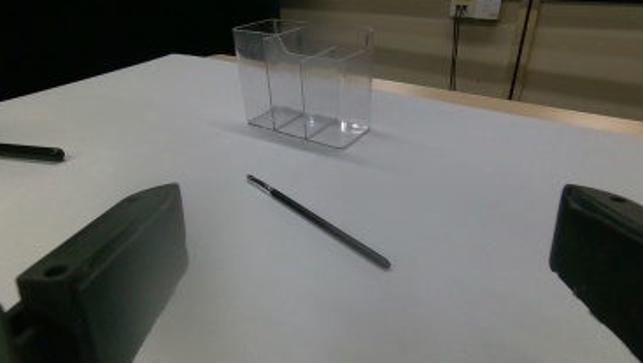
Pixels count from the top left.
In camera coordinates, pixel (424, 258) has a depth of 23.3 cm.
Measured from the camera, the farther of pixel (573, 348) and pixel (332, 151) is pixel (332, 151).
Pixel (184, 16) appears at a camera distance of 108.0 cm.
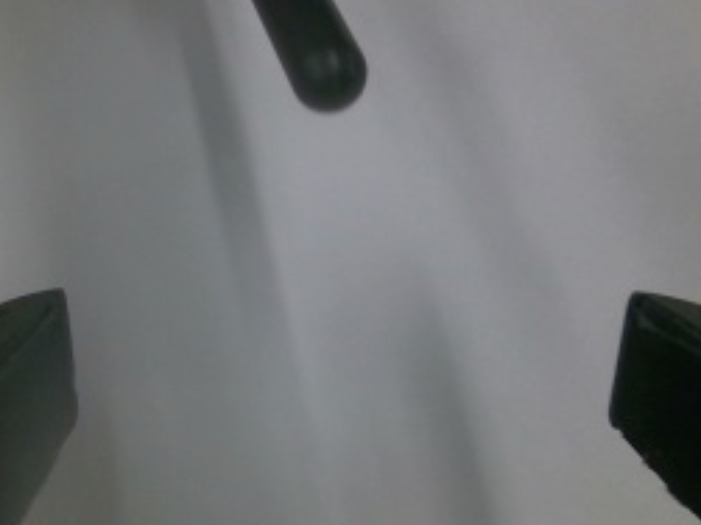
In camera coordinates, pixel (470, 272) has a depth of 17.0 cm.
Pixel (241, 286) appears at a camera distance of 16.6 cm.
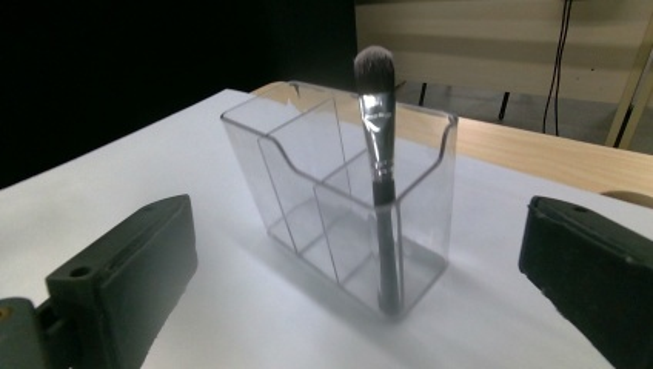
In camera coordinates, pixel (505, 25) has a depth of 115.6 cm.
Pixel (576, 88) appears at a camera distance of 112.4 cm.
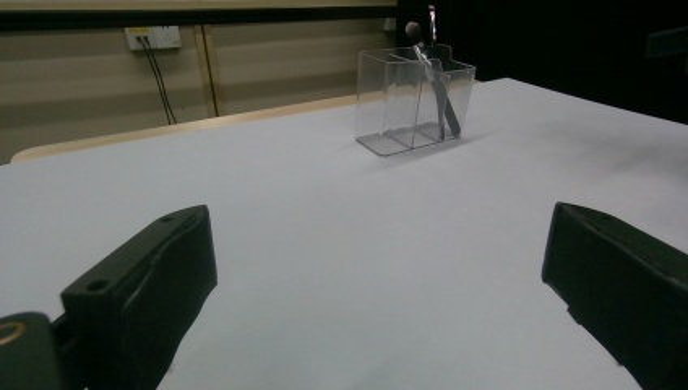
In camera coordinates, pixel (568, 73) has a depth of 97.4 cm.
Pixel (604, 244) appears at a camera distance of 7.2 cm.
